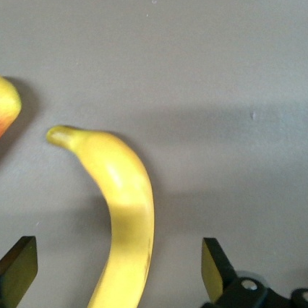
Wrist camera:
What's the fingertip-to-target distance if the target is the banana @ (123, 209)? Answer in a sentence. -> The separation between the fingertips and the banana @ (123, 209) measures 4.5 cm.
